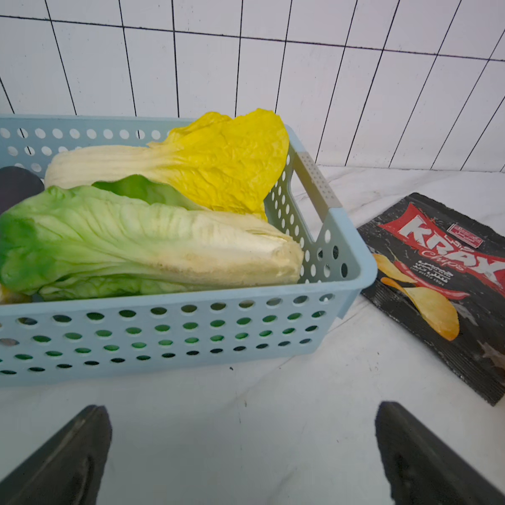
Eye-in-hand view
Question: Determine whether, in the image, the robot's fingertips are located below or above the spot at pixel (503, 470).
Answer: The robot's fingertips appear above the spot at pixel (503, 470) in the image.

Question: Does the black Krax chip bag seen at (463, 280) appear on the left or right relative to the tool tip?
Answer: My answer: right.

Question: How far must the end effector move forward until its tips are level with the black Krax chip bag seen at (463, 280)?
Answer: Looks like 6.0 in.

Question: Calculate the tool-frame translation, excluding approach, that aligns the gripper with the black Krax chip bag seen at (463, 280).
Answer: Shift 8.2 in to the right and 1.8 in down.

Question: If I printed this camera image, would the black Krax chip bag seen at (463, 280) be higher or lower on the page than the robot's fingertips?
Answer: The black Krax chip bag seen at (463, 280) is higher in the camera image.

